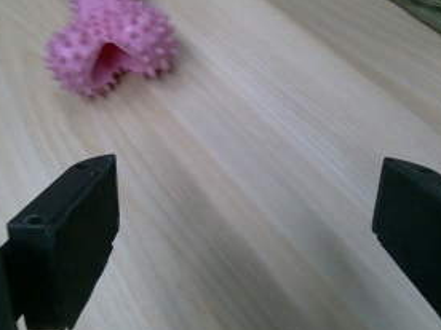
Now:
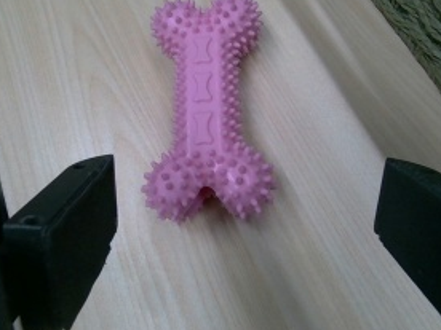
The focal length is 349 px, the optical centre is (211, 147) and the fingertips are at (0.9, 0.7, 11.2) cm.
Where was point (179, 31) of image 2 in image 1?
out of view
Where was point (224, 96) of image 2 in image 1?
out of view
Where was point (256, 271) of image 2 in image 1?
[177, 124]
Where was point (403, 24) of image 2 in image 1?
out of view
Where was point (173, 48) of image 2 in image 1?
out of view
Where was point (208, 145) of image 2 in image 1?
[103, 8]
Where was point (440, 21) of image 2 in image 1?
out of view
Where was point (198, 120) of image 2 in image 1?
out of view
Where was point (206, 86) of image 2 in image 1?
out of view
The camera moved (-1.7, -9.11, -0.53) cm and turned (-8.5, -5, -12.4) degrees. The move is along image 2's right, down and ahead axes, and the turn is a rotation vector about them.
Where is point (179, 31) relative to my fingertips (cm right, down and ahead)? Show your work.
In image 1: out of view, so can't triangulate
Depth ≈ 17.4 cm
Right of the camera = (x - centre x) · depth / focal length = (179 - 211) · 17.4 / 349 = -1.6 cm
Down from the camera = (y - centre y) · depth / focal length = (31 - 147) · 17.4 / 349 = -5.8 cm
Offset = (right, down, depth) - fingertips = (-1.6, -5.8, 17.4) - (0.9, 0.7, 11.2) = (-2.5, -6.5, 6.2) cm
Between the fingers? no
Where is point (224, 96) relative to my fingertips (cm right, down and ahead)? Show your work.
In image 1: out of view, so can't triangulate
Depth ≈ 15.7 cm
Right of the camera = (x - centre x) · depth / focal length = (224 - 211) · 15.7 / 349 = 0.6 cm
Down from the camera = (y - centre y) · depth / focal length = (96 - 147) · 15.7 / 349 = -2.3 cm
Offset = (right, down, depth) - fingertips = (0.6, -2.3, 15.7) - (0.9, 0.7, 11.2) = (-0.3, -3.0, 4.5) cm
Between the fingers? no
